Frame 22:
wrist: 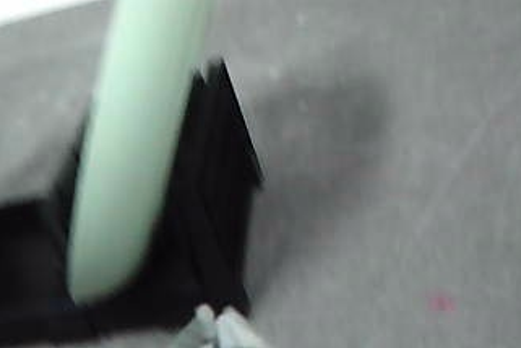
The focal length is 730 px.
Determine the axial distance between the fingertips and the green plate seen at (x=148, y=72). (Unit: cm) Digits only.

13.7

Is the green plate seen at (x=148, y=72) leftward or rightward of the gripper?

left

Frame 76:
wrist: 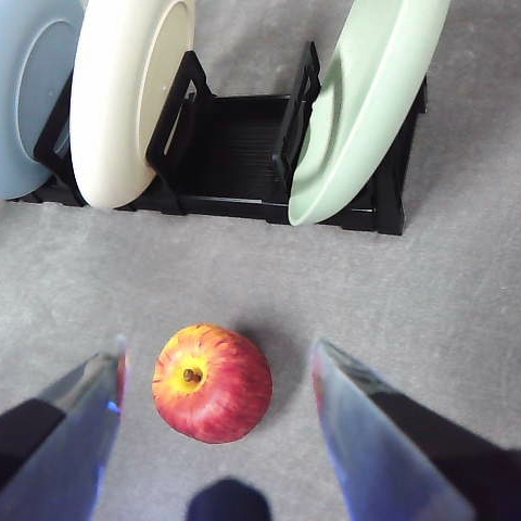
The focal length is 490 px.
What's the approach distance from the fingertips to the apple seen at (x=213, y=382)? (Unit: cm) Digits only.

11.6

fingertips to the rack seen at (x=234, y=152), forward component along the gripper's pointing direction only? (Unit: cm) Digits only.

31.3

